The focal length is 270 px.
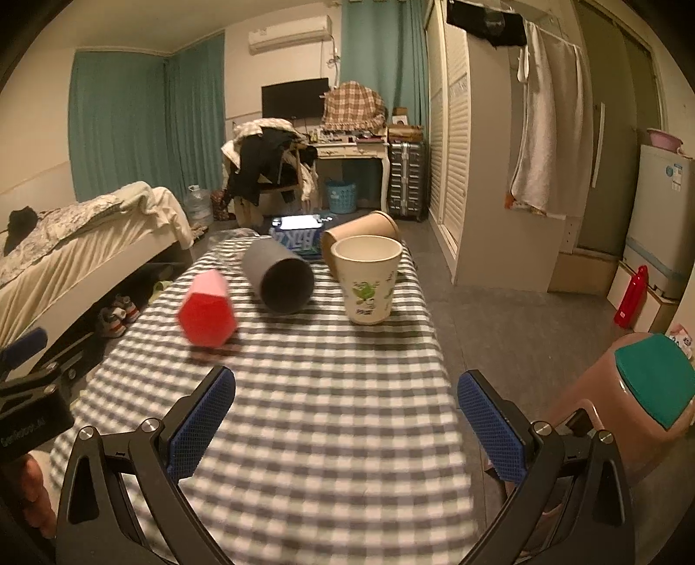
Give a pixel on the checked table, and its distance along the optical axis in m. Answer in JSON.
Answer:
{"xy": [329, 413], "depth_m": 0.197}

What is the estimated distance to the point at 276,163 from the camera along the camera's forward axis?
4.762ft

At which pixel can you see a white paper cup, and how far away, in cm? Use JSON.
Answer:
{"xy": [367, 280], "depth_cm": 25.5}

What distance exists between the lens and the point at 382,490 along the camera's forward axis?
0.139 metres

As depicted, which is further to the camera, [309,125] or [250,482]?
[309,125]

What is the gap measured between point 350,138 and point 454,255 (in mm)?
1469

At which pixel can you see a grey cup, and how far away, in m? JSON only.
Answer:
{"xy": [277, 278], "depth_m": 0.325}

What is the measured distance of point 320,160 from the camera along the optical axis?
7.982 feet

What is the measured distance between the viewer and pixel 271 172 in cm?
148.6

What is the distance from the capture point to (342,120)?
6.976 ft

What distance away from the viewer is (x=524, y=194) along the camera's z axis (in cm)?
99.4

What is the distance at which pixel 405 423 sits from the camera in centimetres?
18.4

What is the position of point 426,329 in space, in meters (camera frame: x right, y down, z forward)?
(0.085, 0.040, 0.279)

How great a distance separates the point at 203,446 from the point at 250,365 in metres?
0.176

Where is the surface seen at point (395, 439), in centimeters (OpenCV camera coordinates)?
(3.6, 10.8, 17.4)

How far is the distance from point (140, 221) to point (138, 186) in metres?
0.210

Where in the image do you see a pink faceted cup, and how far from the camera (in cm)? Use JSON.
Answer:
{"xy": [206, 309], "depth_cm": 24.0}

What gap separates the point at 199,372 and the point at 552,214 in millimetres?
1490

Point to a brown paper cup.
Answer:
[365,228]

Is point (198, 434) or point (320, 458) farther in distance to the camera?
point (320, 458)

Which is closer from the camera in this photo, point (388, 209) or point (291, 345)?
point (291, 345)

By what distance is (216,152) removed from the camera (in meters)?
2.663
